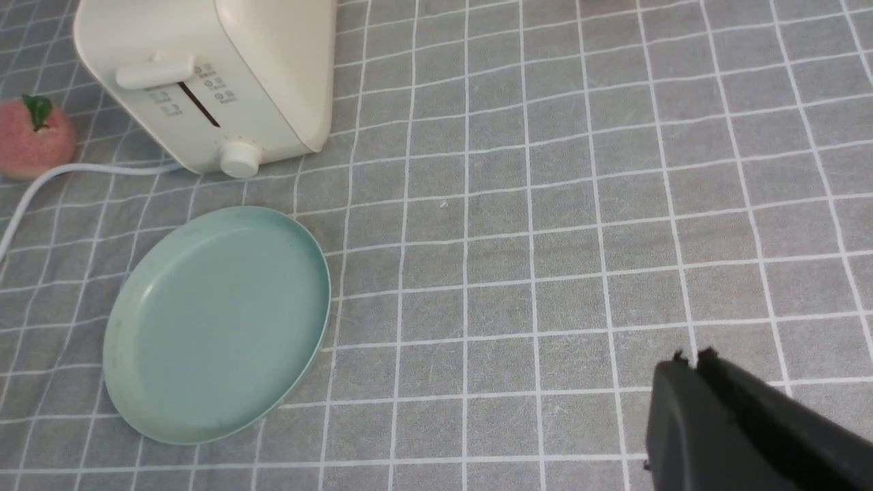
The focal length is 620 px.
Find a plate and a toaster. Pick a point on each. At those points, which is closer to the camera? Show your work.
Plate: at (216, 328), depth ≈ 48.4 cm
Toaster: at (213, 67), depth ≈ 41.7 cm
Compare the depths: 41.7 < 48.4
Closer: toaster
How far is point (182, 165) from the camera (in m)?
0.57
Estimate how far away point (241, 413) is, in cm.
44.5
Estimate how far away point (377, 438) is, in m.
0.41
